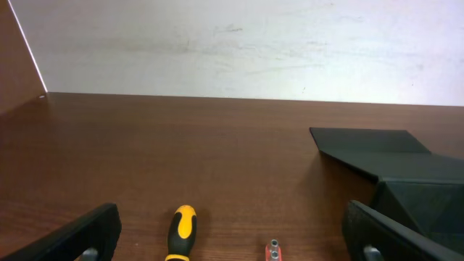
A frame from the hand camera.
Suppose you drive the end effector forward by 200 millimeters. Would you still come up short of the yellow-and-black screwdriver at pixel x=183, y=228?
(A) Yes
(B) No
(B) No
